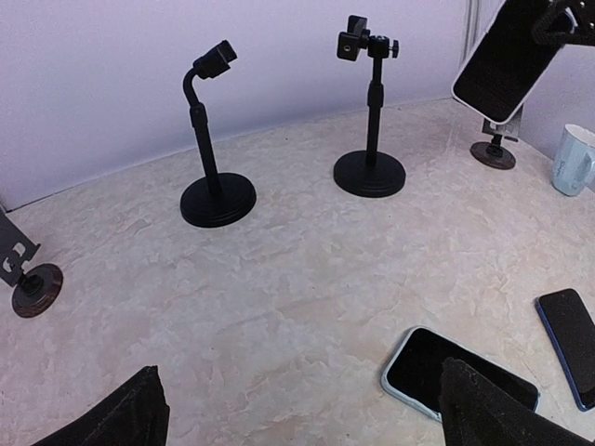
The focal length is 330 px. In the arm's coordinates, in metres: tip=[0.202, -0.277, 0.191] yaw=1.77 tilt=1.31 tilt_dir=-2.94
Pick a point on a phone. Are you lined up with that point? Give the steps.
Phone: pixel (412, 375)
Where the gripper would land, going straight down: below the image
Offset right in the image ≈ 0.095 m
Offset up in the image ≈ 0.067 m
Image right, in the arm's axes = (cos(yaw), sin(yaw)) = (cos(1.77), sin(1.77)) = (-0.198, 0.980)
Image up, in the arm's axes = (-sin(yaw), cos(yaw)) = (-0.980, -0.198)
Move = offset right · image right + offset up · image up = 0.095 · (-0.198, 0.980) + 0.067 · (-0.980, -0.198) = (-0.084, 0.080) m
Goal = tip + move = (0.202, -0.277) + (-0.084, 0.080) = (0.118, -0.197) m
Length of the move = √((-0.084)² + 0.080²) = 0.116 m
Lined up (within 0.02 m)? 0.116 ≥ 0.02, so no
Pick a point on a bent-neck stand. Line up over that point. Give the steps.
Bent-neck stand: pixel (219, 199)
Where the gripper would land, going straight down: below the image
Offset right in the image ≈ -0.113 m
Offset up in the image ≈ 0.324 m
Image right, in the arm's axes = (cos(yaw), sin(yaw)) = (cos(1.77), sin(1.77)) = (-0.198, 0.980)
Image up, in the arm's axes = (-sin(yaw), cos(yaw)) = (-0.980, -0.198)
Move = offset right · image right + offset up · image up = -0.113 · (-0.198, 0.980) + 0.324 · (-0.980, -0.198) = (-0.295, -0.175) m
Goal = tip + move = (0.202, -0.277) + (-0.295, -0.175) = (-0.093, -0.452) m
Length of the move = √((-0.295)² + (-0.175)²) = 0.343 m
Already lined up (within 0.02 m)? 0.343 ≥ 0.02, so no
